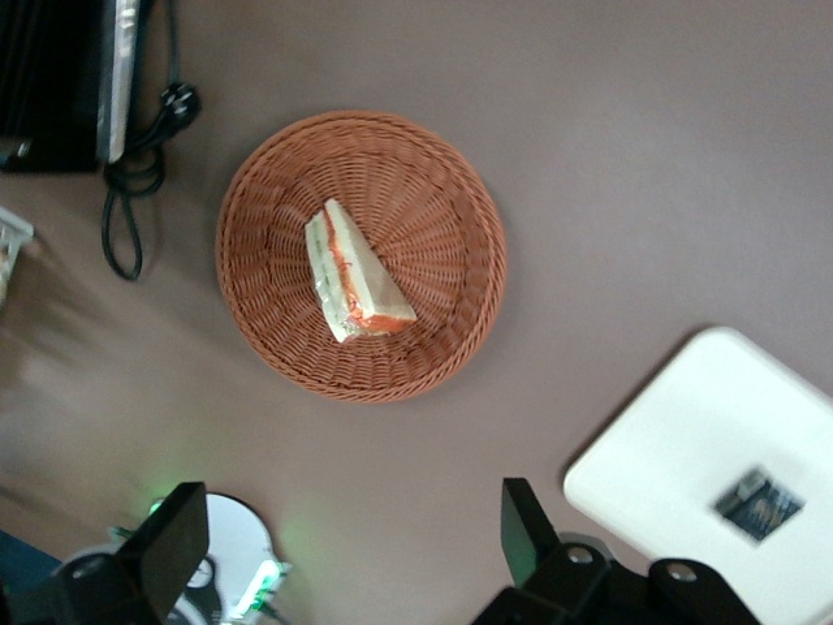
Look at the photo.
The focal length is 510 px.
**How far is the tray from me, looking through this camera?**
58.0 cm

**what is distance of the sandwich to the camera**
46.3 cm

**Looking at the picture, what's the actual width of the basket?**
29.4 cm

